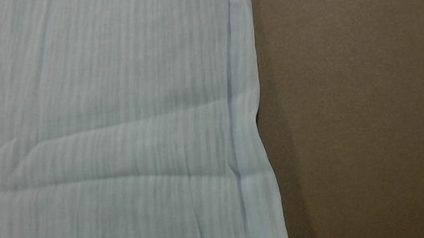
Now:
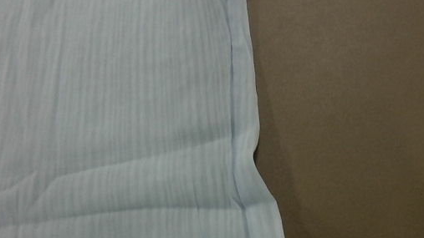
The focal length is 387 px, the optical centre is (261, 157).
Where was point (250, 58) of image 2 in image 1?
[249, 15]
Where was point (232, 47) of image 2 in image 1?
[230, 3]
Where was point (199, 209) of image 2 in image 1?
[190, 177]
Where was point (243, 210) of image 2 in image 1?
[239, 179]
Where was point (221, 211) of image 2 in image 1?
[214, 180]
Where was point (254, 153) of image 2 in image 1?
[256, 116]
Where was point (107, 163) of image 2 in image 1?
[92, 127]
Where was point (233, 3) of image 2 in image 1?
out of view
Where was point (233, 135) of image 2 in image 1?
[230, 97]
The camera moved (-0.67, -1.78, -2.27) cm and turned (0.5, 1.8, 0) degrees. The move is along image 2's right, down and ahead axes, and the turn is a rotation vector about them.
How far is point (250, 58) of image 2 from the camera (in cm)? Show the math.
In image 1: (249, 15)
Lens distortion: small
Corrected for the turn = (249, 15) rotated by (-0.5, -1.8, 0) degrees = (237, 19)
Shift in y = 19 - 58 = -39 px
Pixels from centre = 19 - 157 = -138 px
Depth = (focal length × move down - pixels from centre × move ahead) / shift = (387 × (-1.78) - (-138) × (-2.27)) / (-39) = (-688.86 - 313.26) / (-39) = -1002.12 / (-39) = 25.7 cm
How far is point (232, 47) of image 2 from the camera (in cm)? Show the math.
In image 1: (230, 3)
Lens distortion: small
Corrected for the turn = (230, 3) rotated by (-0.5, -1.8, 0) degrees = (218, 6)
Shift in y = 6 - 47 = -41 px
Pixels from centre = 6 - 157 = -151 px
Depth = (focal length × move down - pixels from centre × move ahead) / shift = (387 × (-1.78) - (-151) × (-2.27)) / (-41) = (-688.86 - 342.77) / (-41) = -1031.63 / (-41) = 25.2 cm
